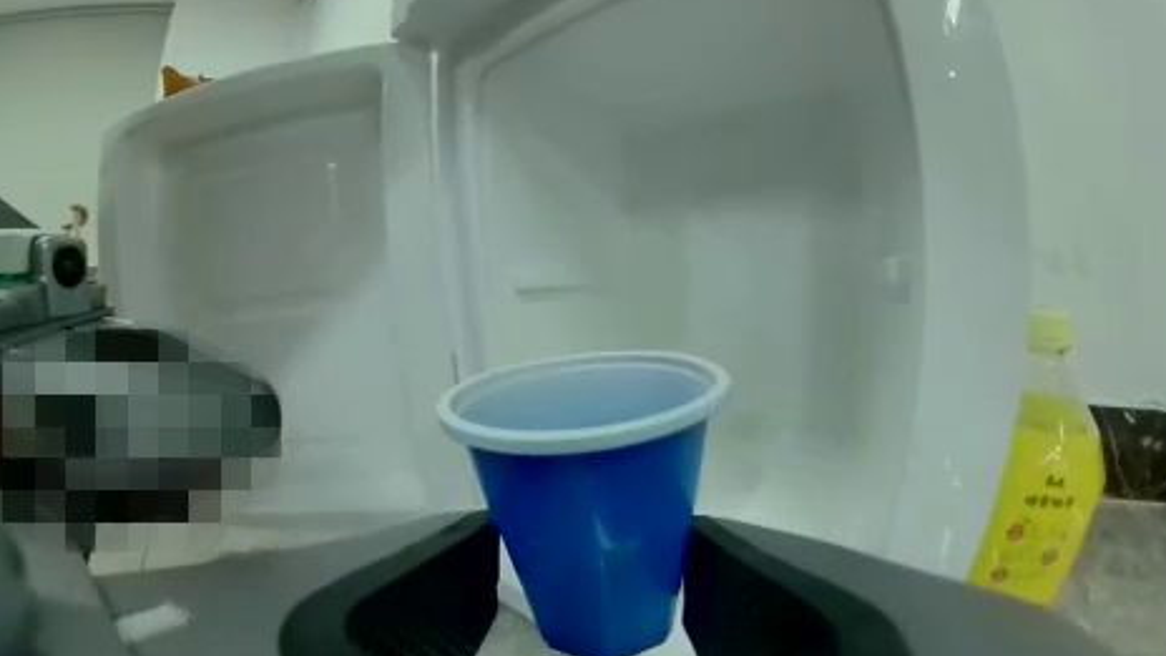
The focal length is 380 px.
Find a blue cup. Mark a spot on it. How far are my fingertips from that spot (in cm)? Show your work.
Where the fingertips would meet: pixel (569, 517), depth ≈ 10.7 cm
Blue cup: pixel (586, 448), depth ≈ 6.4 cm
Ahead = object depth - fingertip depth = 6.4 - 10.7 = -4.3 cm
Right of the fingertips ≈ 0.6 cm
Down from the fingertips ≈ -3.4 cm
Total distance = √(ahead² + right² + down²) = √((-4.3)² + 0.6² + (-3.4)²) = 5.5 cm
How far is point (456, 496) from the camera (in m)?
0.26
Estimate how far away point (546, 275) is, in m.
0.28
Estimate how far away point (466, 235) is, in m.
0.24
